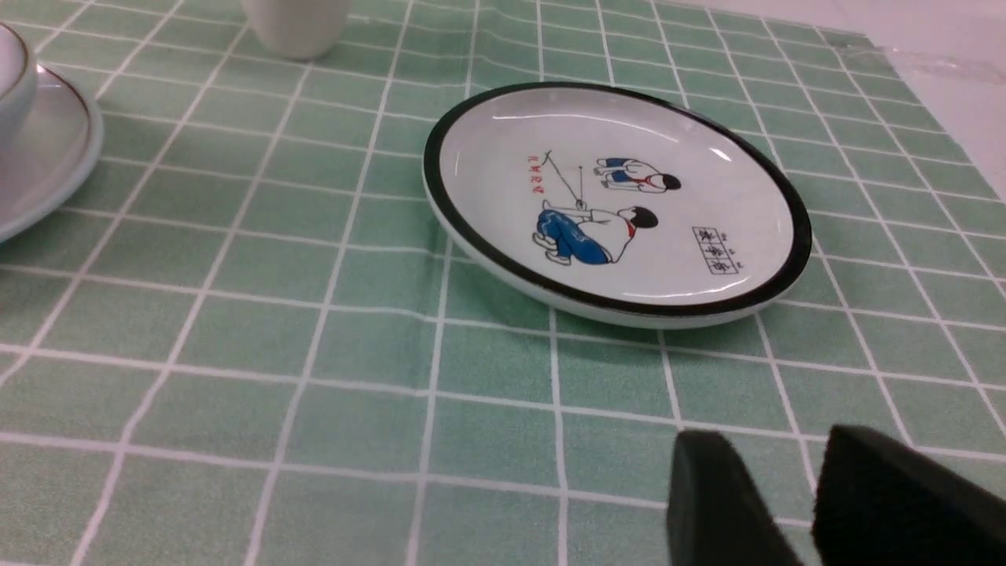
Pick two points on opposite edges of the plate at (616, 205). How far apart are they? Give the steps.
Actual span ≈ 18.7 cm
Opposite edges: (425, 151), (806, 260)
Apparent span = √((806 − 425)² + (260 − 151)²) = 396 px
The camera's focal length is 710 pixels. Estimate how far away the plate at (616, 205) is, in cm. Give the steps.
Depth = focal length × actual span / apparent span = 710 × 18.7 / 396 = 33.5 cm
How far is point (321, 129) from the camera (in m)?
0.386
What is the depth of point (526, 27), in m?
0.525
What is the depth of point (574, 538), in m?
0.236
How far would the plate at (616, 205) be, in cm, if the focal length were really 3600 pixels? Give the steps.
Depth = focal length × actual span / apparent span = 3600 × 18.7 / 396 = 170.0 cm
